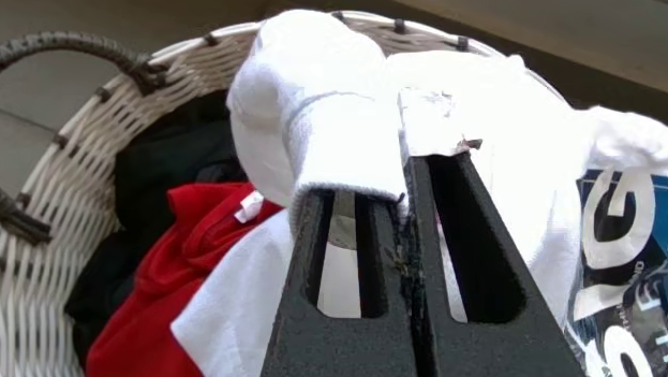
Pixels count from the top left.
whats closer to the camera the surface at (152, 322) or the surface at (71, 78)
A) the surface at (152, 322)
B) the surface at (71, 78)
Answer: A) the surface at (152, 322)
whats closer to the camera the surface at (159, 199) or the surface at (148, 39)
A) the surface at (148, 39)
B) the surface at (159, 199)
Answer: B) the surface at (159, 199)
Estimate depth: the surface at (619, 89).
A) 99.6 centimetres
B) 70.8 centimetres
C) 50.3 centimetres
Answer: B) 70.8 centimetres
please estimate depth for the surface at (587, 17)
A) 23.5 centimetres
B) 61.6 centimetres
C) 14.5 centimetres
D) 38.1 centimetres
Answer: B) 61.6 centimetres
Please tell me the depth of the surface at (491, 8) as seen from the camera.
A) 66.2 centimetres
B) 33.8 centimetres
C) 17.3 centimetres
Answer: A) 66.2 centimetres
